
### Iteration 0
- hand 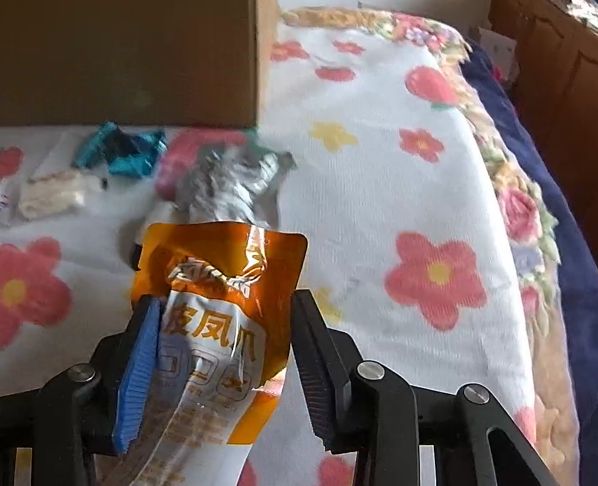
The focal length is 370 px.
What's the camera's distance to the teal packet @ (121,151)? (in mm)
193 millimetres

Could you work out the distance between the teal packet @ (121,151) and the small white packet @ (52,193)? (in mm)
48 millimetres

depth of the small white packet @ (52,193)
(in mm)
169 millimetres

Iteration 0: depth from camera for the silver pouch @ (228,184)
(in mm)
176 millimetres

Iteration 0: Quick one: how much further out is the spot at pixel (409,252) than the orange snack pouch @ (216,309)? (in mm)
74 millimetres


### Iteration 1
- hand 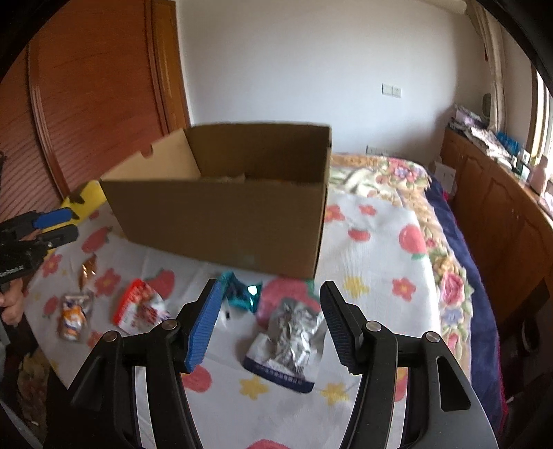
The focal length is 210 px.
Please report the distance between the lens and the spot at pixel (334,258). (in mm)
264 millimetres

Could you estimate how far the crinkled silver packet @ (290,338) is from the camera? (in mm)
172 millimetres

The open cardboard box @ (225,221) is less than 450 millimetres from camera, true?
yes


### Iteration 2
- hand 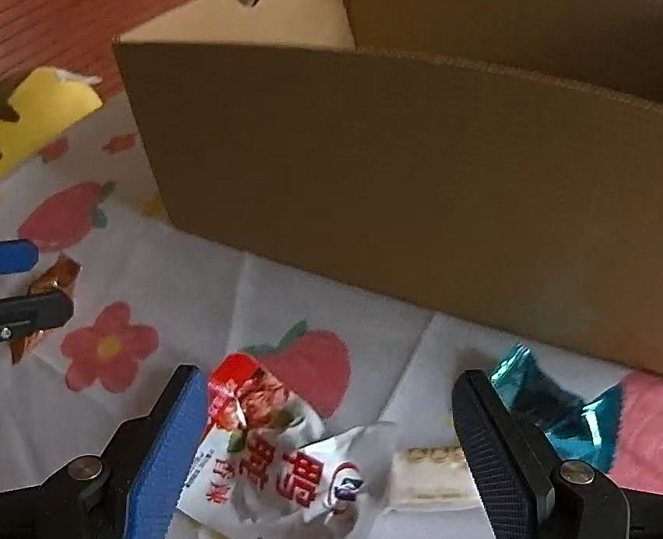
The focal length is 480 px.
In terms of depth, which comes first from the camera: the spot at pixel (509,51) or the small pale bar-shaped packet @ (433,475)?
the small pale bar-shaped packet @ (433,475)

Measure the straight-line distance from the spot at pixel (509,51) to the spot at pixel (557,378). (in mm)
257 millimetres

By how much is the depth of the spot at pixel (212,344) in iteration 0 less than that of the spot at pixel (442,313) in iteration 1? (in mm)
305 millimetres

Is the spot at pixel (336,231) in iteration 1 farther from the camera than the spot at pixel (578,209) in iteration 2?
yes

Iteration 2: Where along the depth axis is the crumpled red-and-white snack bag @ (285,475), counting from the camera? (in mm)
158 millimetres

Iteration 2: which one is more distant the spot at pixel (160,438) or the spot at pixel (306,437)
the spot at pixel (306,437)

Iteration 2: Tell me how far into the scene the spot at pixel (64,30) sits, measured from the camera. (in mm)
695 millimetres

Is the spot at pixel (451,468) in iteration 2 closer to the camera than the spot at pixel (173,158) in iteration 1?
yes

